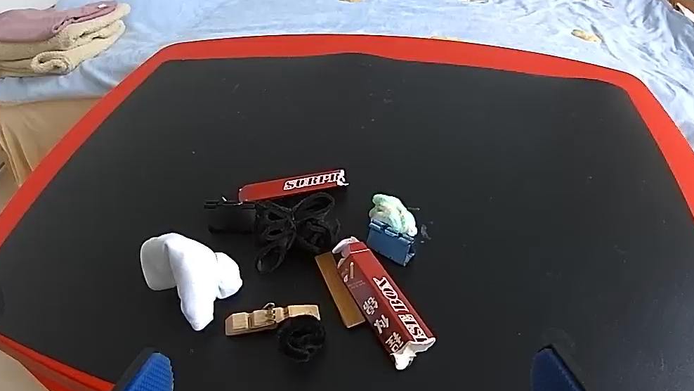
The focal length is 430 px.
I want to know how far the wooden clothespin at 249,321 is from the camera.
roughly 256mm
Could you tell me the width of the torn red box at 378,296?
roughly 25mm
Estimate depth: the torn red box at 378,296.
roughly 251mm
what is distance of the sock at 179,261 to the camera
roughly 240mm
